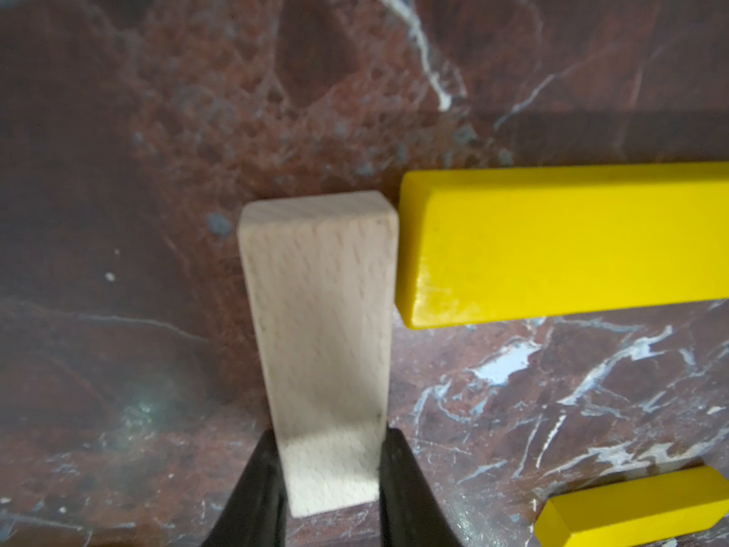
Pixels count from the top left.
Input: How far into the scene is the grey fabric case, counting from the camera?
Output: I can't tell, because I don't see any grey fabric case.
Input: Give a pixel on a yellow block, and its distance along the optical axis in centimeters.
Output: [560, 246], 6.7 cm
